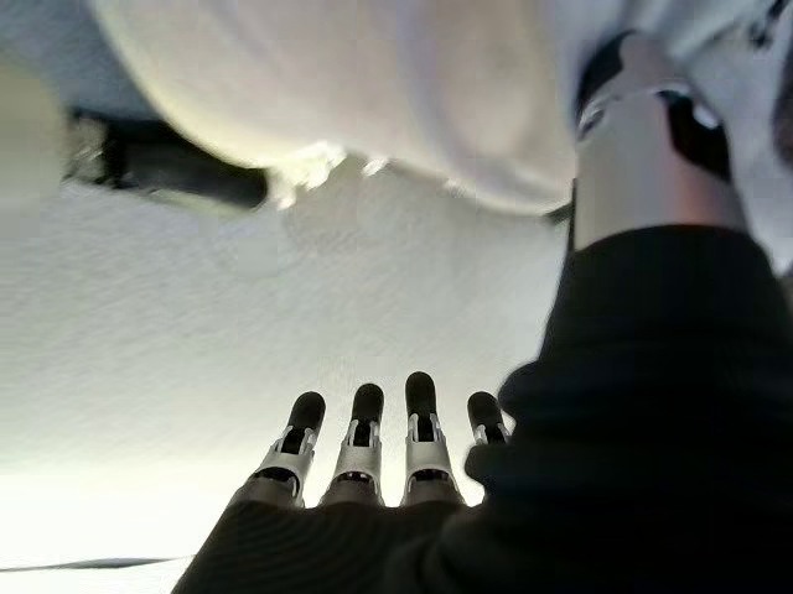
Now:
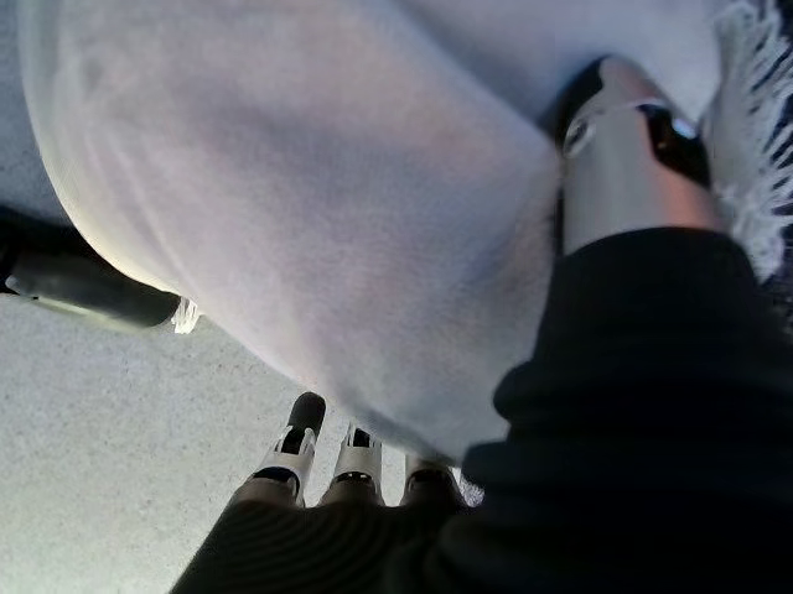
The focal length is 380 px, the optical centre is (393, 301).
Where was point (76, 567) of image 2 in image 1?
[273, 401]
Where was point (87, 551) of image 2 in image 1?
[278, 388]
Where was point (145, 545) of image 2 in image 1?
[319, 380]
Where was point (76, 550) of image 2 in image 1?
[270, 388]
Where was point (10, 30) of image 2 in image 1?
out of view
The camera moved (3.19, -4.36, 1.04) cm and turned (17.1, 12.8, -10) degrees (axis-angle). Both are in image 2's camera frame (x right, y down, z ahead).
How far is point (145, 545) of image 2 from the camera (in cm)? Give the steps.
In image 1: (319, 380)
Lens distortion: small
Without the rotation = (319, 380) rotated by (-17.1, -12.8, 10) degrees = (183, 497)
Parallax in y = 497 - 545 = -48 px
Pixels from centre = 497 - 301 = 196 px
Depth = (focal length * move down - pixels from centre * move ahead) / parallax = (380 * (-4.36) - 196 * 1.04) / (-48) = (-1656.8 - 203.84) / (-48) = -1860.64 / (-48) = 38.8 cm
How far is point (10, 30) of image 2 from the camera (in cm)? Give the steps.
In image 1: out of view, so can't triangulate
Depth ≈ 28.7 cm
